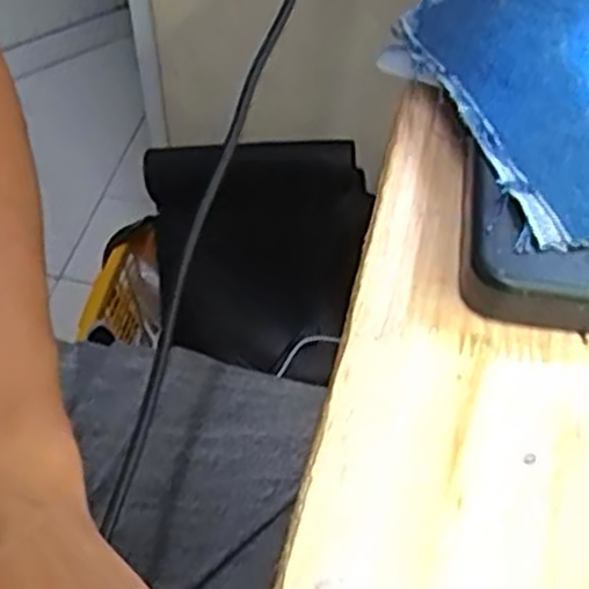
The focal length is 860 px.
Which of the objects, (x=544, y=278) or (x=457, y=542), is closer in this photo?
(x=457, y=542)

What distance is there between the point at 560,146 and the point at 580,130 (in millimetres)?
12

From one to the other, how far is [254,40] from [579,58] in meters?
0.442

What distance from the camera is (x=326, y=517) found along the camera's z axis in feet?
0.832

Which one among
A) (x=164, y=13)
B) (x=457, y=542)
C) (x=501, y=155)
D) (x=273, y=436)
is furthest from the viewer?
(x=164, y=13)

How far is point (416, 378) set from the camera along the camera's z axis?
11.22 inches

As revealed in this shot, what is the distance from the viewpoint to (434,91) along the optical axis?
1.178ft

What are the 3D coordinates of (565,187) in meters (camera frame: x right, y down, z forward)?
(0.095, -0.038, 0.302)

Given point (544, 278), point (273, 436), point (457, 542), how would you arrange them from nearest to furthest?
point (457, 542), point (544, 278), point (273, 436)

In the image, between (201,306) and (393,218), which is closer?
(393,218)

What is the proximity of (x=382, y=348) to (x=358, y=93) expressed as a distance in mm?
615

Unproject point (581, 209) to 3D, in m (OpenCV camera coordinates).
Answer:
(0.100, -0.030, 0.299)

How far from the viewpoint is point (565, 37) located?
1.181 ft

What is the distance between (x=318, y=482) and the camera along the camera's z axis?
0.857ft

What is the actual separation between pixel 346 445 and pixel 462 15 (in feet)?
0.663

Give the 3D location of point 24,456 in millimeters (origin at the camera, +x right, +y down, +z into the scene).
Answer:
(-69, 41, 220)

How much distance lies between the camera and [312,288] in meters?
0.923

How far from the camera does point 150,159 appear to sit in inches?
36.32

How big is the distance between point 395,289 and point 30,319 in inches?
4.99

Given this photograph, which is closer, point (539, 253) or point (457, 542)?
point (457, 542)

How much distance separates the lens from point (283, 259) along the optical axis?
927mm

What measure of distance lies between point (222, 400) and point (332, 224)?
491 millimetres

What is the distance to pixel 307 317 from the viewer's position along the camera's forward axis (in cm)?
91.7
